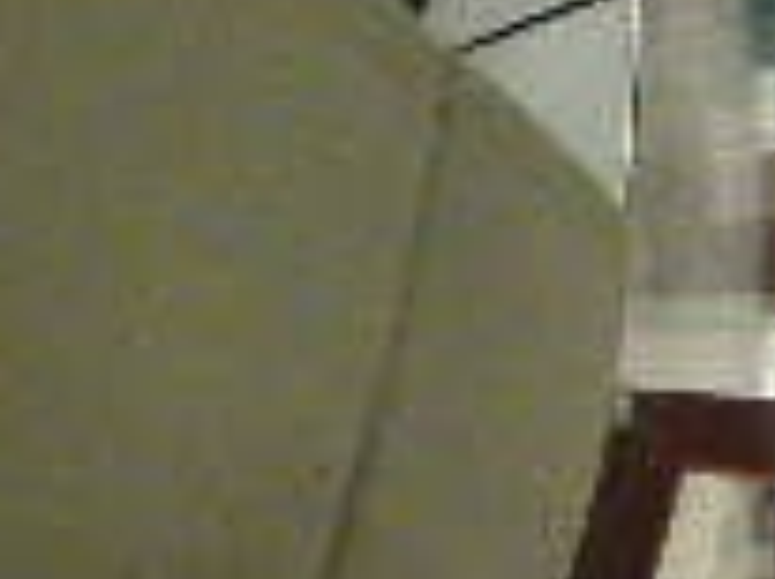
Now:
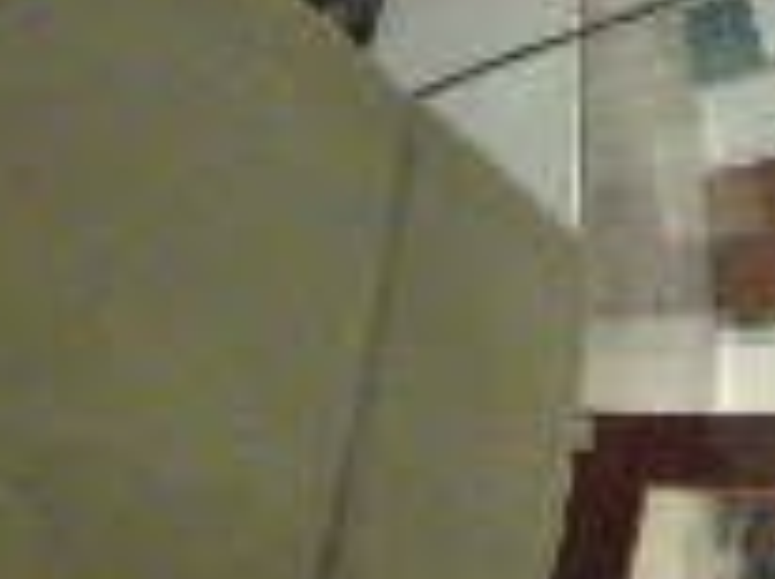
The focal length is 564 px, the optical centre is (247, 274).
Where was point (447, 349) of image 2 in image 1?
[481, 307]
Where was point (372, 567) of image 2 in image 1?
[395, 517]
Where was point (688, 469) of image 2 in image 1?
[728, 456]
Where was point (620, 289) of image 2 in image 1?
[669, 266]
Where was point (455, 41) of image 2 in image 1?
[508, 8]
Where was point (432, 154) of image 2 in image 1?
[478, 117]
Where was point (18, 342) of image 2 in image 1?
[59, 272]
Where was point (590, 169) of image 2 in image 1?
[642, 143]
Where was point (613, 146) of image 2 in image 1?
[666, 122]
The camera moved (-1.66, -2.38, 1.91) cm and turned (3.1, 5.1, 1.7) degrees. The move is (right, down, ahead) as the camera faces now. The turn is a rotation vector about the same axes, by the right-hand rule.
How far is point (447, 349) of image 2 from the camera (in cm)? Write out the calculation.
Match in image 1: (481, 307)
Lens distortion: too large to triangulate
Estimated depth ≈ 68.8 cm
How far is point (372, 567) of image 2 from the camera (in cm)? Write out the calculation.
Match in image 1: (395, 517)
Lens distortion: too large to triangulate
Estimated depth ≈ 58.1 cm
